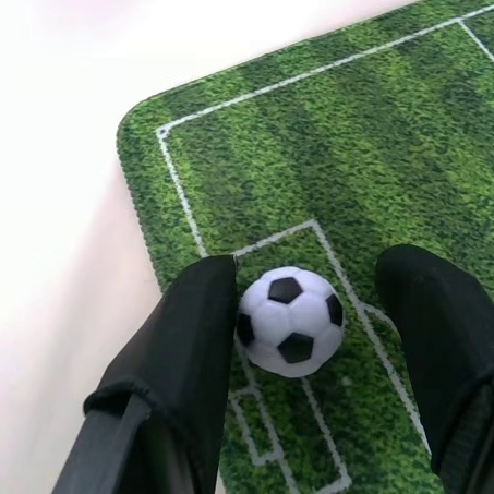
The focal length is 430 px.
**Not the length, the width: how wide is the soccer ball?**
2.2 cm

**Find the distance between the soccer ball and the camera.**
8.4 cm

